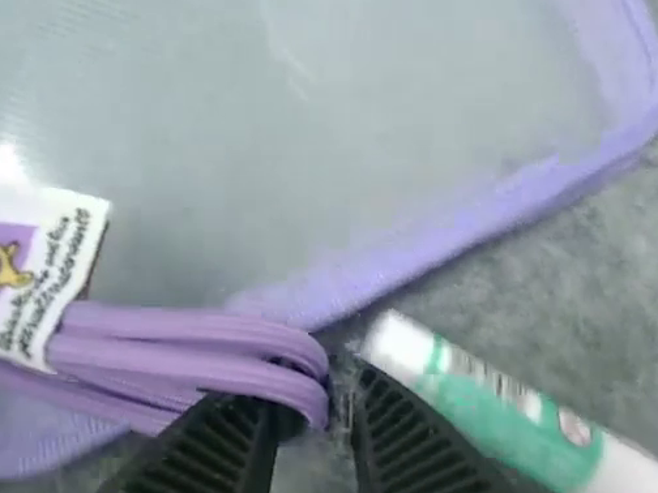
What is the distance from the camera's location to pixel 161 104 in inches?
6.77

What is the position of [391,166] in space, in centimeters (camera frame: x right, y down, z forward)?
(1.9, -2.4, 17.7)

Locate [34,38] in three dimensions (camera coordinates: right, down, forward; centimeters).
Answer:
(-8.2, -5.8, 17.2)

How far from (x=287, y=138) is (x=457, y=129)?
0.053 meters

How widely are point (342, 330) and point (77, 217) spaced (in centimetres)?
7.5

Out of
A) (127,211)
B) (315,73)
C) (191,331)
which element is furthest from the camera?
(315,73)

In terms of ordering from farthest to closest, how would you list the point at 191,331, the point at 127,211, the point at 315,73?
the point at 315,73 → the point at 127,211 → the point at 191,331

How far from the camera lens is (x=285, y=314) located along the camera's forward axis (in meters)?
0.159

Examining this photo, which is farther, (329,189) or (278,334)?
(329,189)

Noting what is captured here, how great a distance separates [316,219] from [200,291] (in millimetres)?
38

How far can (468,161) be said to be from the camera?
0.182m

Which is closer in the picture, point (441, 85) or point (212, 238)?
point (212, 238)

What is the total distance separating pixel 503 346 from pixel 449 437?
0.236 ft

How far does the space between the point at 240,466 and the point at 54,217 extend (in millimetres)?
58

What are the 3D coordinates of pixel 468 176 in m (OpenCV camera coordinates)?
(0.043, -0.022, 0.180)

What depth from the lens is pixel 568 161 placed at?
0.187 m

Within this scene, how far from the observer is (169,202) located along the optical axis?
16.4 centimetres

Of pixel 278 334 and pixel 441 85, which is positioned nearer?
pixel 278 334

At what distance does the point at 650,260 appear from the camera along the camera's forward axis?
181mm

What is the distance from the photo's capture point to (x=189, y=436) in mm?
98

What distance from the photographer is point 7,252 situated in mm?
110

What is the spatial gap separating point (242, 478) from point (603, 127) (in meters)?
0.164

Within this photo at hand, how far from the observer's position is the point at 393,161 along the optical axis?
178 mm
